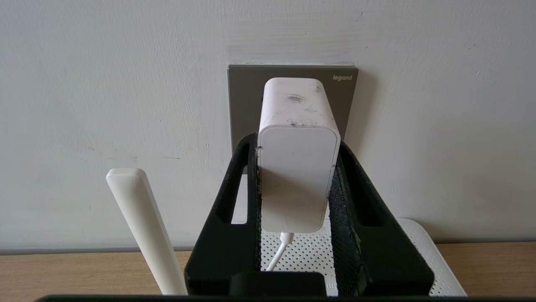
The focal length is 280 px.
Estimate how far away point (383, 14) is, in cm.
16.8
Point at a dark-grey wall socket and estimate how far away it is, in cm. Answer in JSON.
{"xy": [250, 76], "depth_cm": 17.8}
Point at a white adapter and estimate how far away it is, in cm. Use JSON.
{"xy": [298, 139], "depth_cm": 9.3}
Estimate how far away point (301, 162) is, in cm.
9.8
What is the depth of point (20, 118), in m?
0.20
